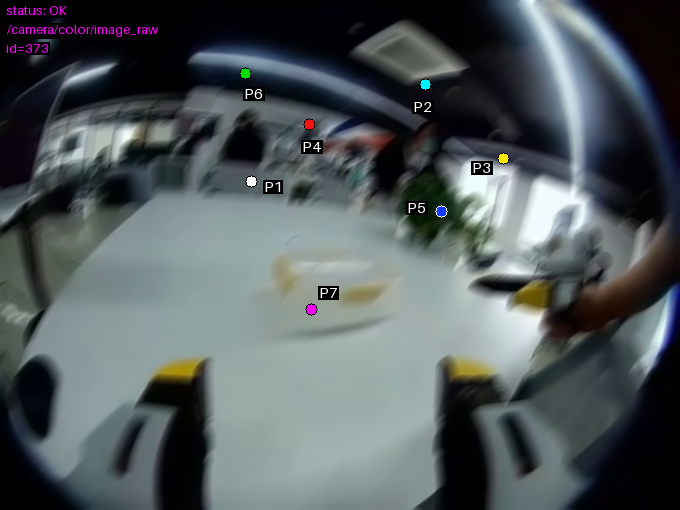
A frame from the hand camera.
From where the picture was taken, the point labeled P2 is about 3.17 m away.
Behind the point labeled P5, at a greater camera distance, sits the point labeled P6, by 2.81 m.
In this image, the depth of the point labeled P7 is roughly 0.34 m.
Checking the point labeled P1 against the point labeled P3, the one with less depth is the point labeled P1.
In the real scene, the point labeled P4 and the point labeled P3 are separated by 5.44 m, point to point.
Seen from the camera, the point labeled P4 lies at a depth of 5.28 m.
